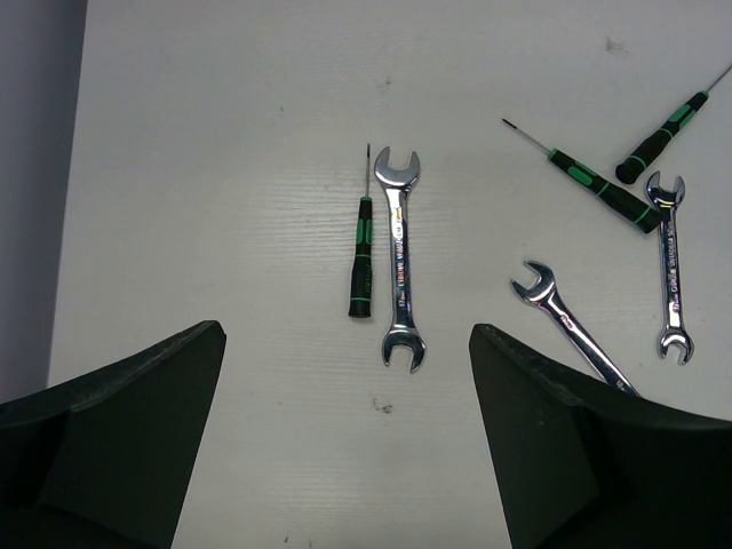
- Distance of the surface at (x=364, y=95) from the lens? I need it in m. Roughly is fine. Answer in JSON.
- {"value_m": 0.38}
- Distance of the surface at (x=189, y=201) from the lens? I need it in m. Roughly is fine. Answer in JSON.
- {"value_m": 0.38}
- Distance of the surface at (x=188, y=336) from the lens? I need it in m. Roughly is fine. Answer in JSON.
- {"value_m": 0.13}
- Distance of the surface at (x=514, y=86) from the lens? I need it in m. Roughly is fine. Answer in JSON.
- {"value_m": 0.37}
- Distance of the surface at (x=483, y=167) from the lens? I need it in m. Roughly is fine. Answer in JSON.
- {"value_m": 0.36}
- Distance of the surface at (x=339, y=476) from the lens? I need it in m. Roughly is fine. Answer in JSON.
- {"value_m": 0.34}
